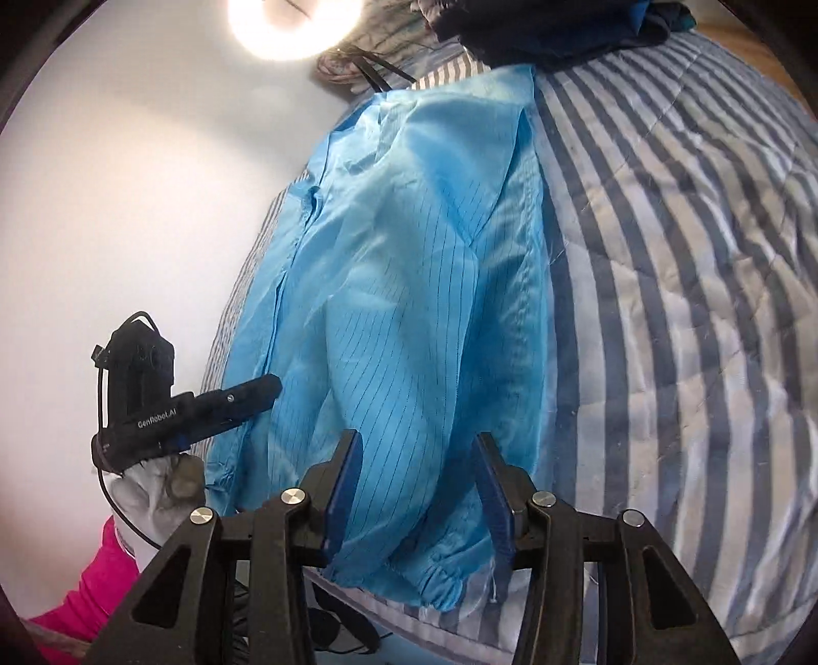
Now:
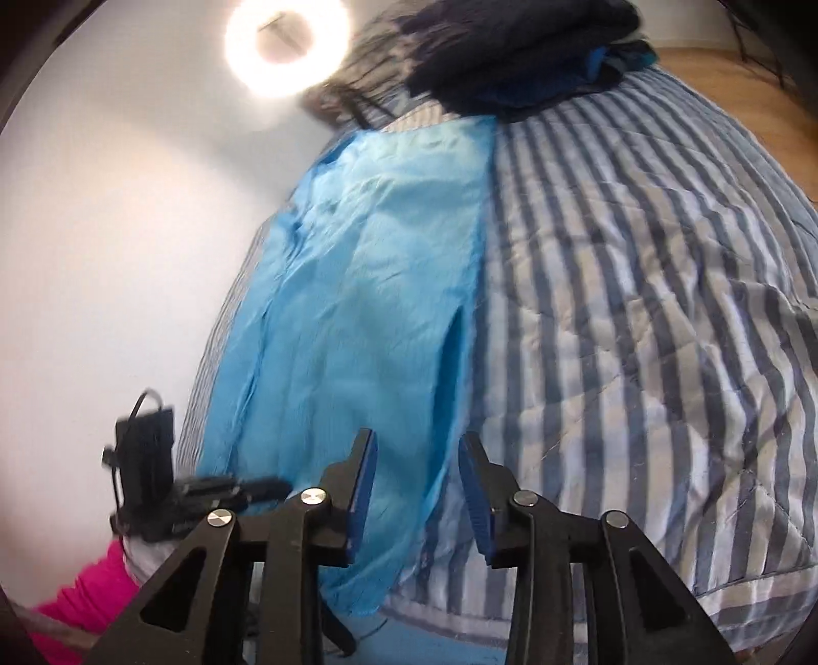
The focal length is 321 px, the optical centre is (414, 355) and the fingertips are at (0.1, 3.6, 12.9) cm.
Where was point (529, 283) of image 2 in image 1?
[617, 233]
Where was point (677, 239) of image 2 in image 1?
[770, 196]
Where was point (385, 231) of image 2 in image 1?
[416, 186]
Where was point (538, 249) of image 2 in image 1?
[621, 195]
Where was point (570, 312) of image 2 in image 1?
[673, 269]
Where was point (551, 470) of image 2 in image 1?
[670, 473]
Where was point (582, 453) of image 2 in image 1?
[706, 451]
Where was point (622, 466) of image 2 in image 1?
[747, 466]
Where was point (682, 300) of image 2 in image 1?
[790, 264]
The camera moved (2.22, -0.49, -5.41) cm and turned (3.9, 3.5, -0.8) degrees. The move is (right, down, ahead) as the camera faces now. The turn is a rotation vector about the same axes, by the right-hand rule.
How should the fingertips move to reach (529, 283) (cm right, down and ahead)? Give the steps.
Same point in image 1: (617, 233)
Lens distortion: too large to triangulate
Estimated depth ≈ 20.1 cm
Right of the camera ≈ 7.7 cm
Down from the camera ≈ -4.9 cm
Offset = (right, down, depth) − fingertips = (7.7, -4.9, 20.1) − (0.1, 3.6, 12.9) = (7.6, -8.5, 7.2) cm
Is that point where the fingertips would close? no
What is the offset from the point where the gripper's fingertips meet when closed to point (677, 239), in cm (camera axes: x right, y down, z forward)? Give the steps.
Same point in image 1: (770, 196)
Lens distortion: too large to triangulate
Estimated depth ≈ 13.4 cm
Right of the camera ≈ 15.8 cm
Down from the camera ≈ -7.0 cm
Offset = (right, down, depth) − fingertips = (15.8, -7.0, 13.4) − (0.1, 3.6, 12.9) = (15.7, -10.6, 0.5) cm
Is that point where the fingertips would close? no
